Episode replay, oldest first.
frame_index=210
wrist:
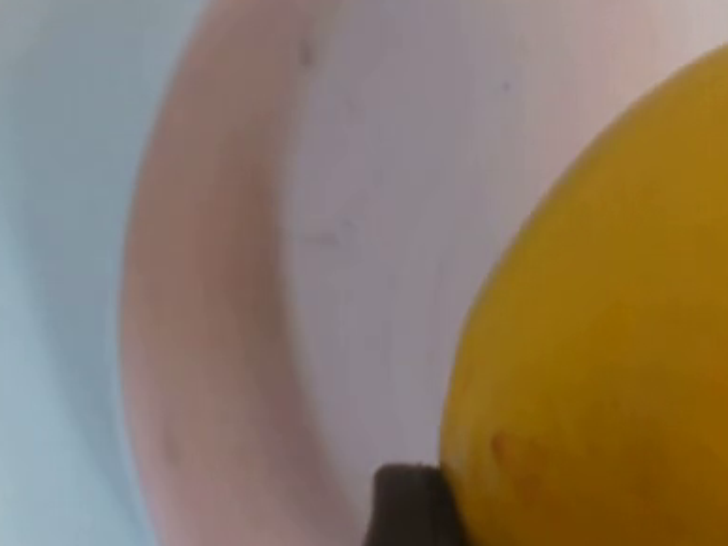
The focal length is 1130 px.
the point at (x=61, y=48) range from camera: 16.7 centimeters
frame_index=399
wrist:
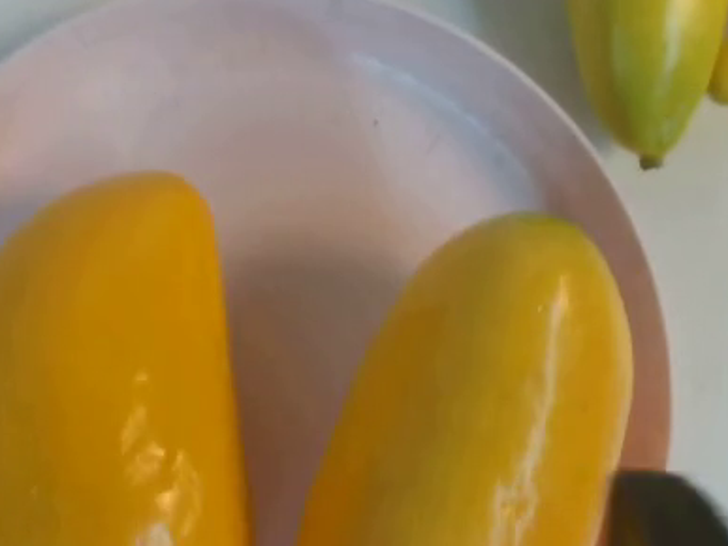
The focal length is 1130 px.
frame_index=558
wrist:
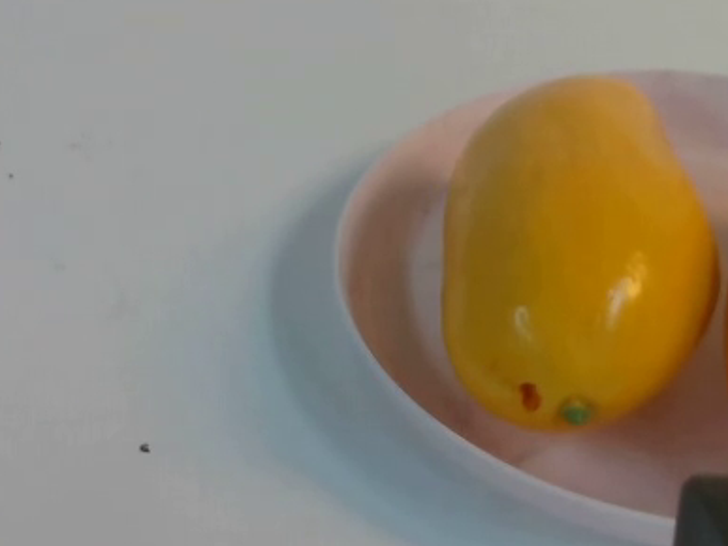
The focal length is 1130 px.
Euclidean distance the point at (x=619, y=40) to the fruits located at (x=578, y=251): 21.2 centimeters
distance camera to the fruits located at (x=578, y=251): 24.6 centimeters
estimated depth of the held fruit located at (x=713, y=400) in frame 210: 8.1 centimeters
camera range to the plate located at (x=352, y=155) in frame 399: 28.0 centimeters
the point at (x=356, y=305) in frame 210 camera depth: 17.2 centimeters
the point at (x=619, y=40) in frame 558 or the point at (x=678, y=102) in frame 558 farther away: The point at (x=619, y=40) in frame 558
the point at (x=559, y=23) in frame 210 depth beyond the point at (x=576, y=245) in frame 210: 5.8 centimeters
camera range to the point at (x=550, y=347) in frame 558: 24.2 centimeters
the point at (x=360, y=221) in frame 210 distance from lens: 16.7 centimeters
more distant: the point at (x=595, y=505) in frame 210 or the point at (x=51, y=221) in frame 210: The point at (x=51, y=221) in frame 210
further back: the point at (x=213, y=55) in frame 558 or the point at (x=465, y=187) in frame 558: The point at (x=213, y=55) in frame 558
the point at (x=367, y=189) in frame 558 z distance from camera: 34.0 centimeters
